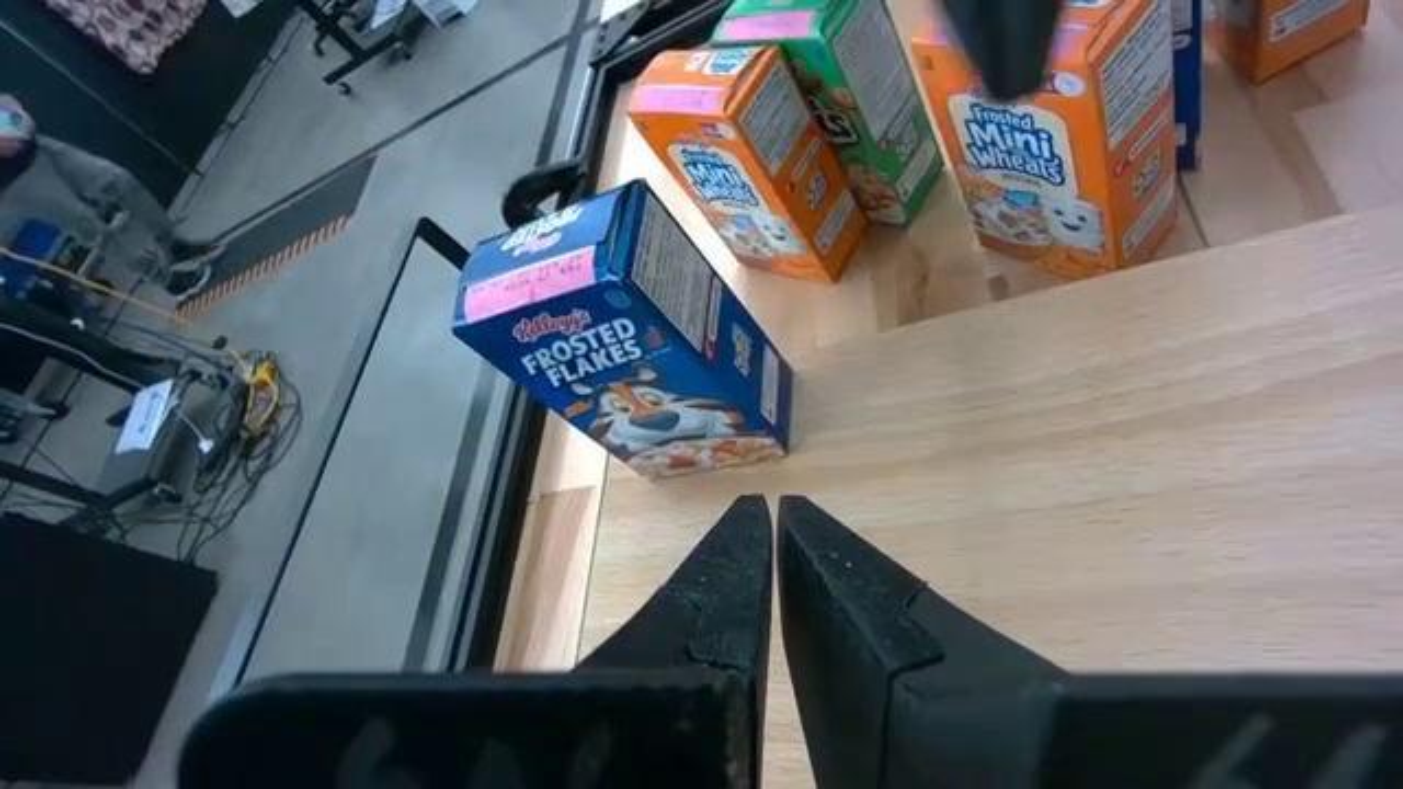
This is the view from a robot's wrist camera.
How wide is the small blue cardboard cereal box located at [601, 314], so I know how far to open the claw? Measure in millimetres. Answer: About 79 millimetres.
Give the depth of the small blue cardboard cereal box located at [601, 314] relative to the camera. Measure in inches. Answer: About 8.7 inches.
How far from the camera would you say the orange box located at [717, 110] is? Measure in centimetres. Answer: About 30.1 centimetres.
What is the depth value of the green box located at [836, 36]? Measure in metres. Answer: About 0.294 metres.
